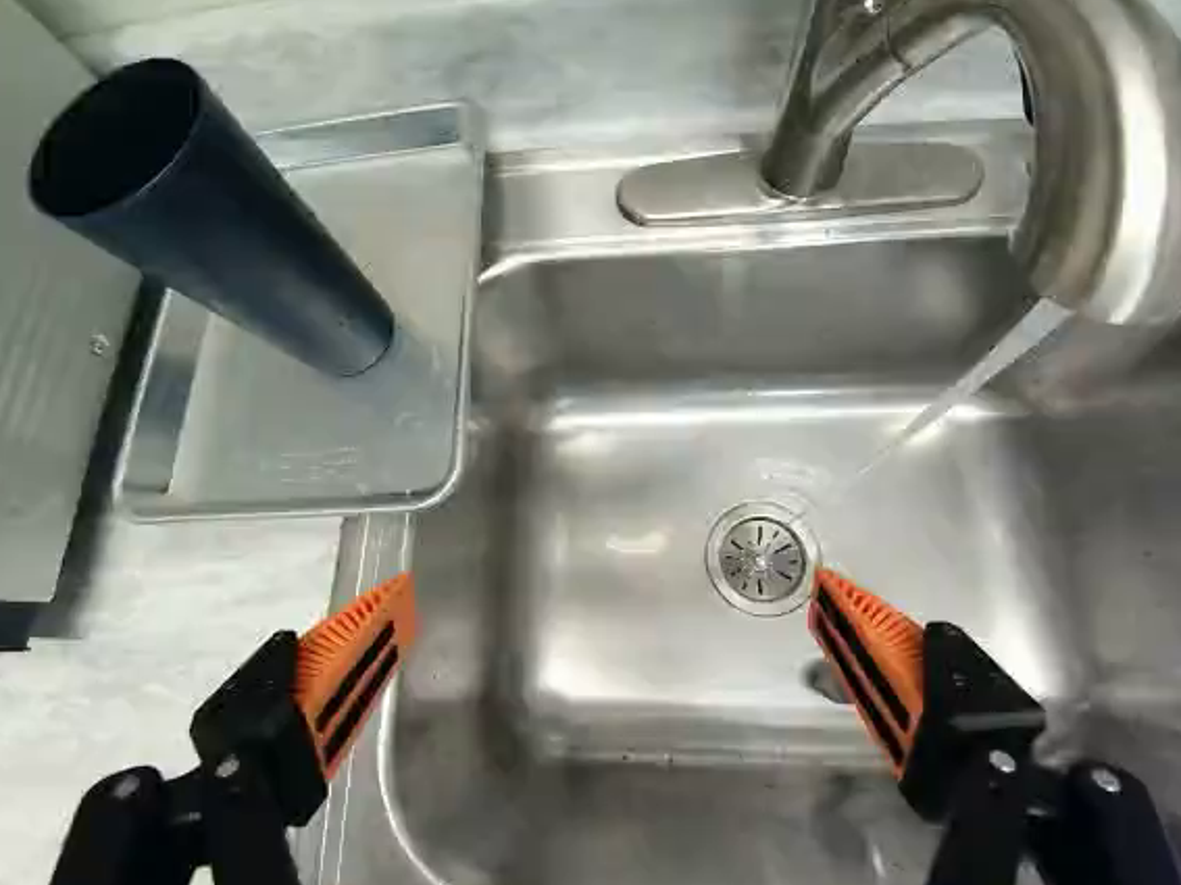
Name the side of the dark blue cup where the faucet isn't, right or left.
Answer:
left
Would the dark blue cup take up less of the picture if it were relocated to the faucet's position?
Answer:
no
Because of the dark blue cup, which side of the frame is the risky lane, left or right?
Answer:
left
